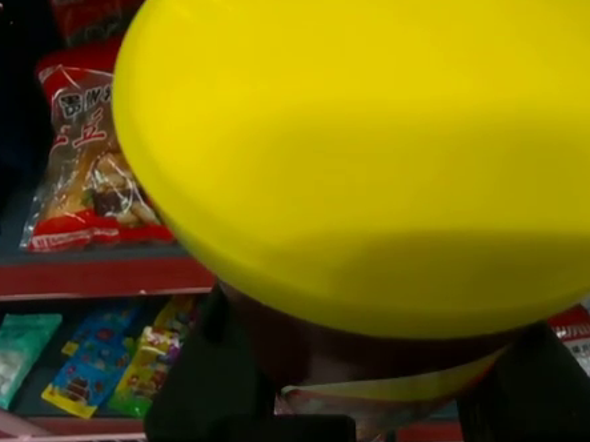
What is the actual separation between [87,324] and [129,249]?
509 mm

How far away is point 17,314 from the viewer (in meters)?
0.929

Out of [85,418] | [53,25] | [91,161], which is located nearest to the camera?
[91,161]

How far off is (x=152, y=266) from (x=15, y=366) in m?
0.592

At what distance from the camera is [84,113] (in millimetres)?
484

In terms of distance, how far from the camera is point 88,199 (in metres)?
0.446

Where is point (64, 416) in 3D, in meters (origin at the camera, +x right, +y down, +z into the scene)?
(-0.392, 0.334, 0.753)

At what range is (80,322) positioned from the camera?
2.906 ft

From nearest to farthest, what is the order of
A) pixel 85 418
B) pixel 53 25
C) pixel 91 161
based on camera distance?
pixel 91 161, pixel 53 25, pixel 85 418

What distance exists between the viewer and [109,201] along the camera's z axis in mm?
438

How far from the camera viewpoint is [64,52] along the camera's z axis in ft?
1.704

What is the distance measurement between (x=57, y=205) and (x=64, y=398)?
462 mm

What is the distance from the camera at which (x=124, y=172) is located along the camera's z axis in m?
0.438

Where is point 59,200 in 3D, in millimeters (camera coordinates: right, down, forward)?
(-240, -21, 457)

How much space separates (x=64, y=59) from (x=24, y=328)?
0.615 m

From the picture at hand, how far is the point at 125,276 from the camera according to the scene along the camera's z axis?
0.426 meters

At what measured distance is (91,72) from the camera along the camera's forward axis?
0.497 meters

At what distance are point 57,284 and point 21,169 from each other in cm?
23.7

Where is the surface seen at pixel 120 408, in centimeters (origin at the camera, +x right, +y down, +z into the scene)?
(-28.8, 31.2, 72.7)

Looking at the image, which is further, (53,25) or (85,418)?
(85,418)

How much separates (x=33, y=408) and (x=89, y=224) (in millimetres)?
528

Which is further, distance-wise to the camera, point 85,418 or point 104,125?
point 85,418

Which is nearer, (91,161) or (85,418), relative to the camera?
(91,161)
